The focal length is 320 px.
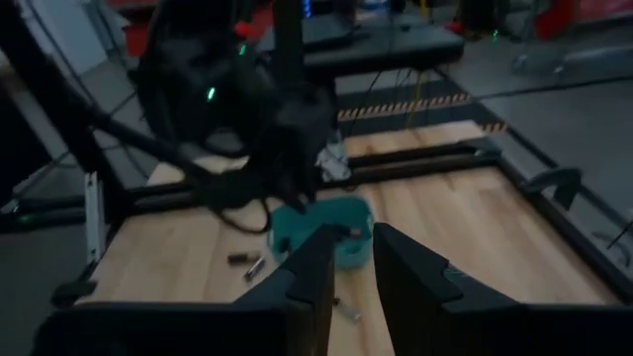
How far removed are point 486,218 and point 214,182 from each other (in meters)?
0.423

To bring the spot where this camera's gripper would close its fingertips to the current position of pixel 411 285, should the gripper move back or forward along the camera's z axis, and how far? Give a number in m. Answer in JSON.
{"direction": "back", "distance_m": 0.035}

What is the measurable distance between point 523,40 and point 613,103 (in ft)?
4.158

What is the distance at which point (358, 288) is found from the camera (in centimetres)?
43.5

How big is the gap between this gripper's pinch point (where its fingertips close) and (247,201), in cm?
21.1

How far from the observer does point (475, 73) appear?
3150mm

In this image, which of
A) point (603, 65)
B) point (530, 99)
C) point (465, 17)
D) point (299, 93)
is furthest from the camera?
point (465, 17)

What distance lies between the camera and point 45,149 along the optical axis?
8.430ft

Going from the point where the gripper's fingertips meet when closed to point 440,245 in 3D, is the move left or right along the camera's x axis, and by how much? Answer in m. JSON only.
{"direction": "right", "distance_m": 0.170}

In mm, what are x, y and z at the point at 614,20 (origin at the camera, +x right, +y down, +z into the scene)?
(2445, -1327, 2647)

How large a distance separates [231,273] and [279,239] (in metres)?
0.086

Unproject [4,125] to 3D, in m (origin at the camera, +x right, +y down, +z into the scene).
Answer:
(-2.151, -0.379, 2.178)

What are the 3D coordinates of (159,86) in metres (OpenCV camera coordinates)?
(-0.119, -0.070, 0.239)

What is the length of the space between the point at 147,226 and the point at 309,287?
2.018 feet

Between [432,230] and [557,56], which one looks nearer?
[432,230]

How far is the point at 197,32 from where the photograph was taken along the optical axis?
273 mm

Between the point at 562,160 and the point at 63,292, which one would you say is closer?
the point at 63,292

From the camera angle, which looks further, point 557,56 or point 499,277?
point 557,56

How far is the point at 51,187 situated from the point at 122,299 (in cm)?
258.4

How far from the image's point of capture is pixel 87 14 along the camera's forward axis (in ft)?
12.337

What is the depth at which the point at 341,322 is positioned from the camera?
39.9 centimetres

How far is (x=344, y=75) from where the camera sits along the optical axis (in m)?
0.835

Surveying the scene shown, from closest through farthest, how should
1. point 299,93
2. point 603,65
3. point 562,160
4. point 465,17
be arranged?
point 299,93 → point 562,160 → point 603,65 → point 465,17

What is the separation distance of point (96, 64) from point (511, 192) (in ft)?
16.079

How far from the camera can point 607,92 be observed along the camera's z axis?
2.586 metres

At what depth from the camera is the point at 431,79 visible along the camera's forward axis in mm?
3184

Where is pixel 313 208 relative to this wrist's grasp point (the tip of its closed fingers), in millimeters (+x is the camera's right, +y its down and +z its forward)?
(-20, 25, 402)
